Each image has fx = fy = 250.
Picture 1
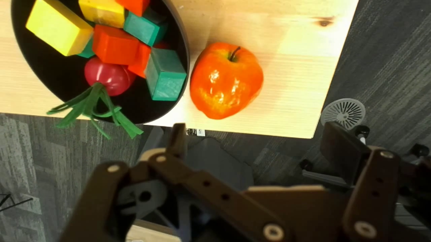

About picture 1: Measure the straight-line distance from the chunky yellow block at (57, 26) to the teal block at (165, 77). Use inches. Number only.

4.6

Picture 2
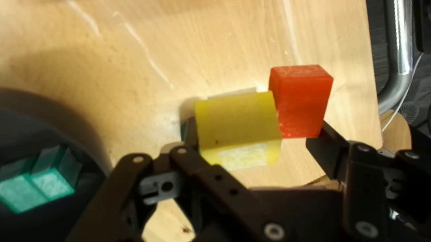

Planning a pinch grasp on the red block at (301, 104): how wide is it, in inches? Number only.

1.2

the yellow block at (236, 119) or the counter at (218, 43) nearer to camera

yellow block

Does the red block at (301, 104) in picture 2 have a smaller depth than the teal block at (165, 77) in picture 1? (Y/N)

Y.

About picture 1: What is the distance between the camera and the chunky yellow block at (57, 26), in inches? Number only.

9.8

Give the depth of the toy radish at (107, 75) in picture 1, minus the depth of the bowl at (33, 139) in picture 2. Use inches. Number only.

2.3

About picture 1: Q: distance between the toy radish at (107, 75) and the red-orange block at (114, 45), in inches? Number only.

1.6

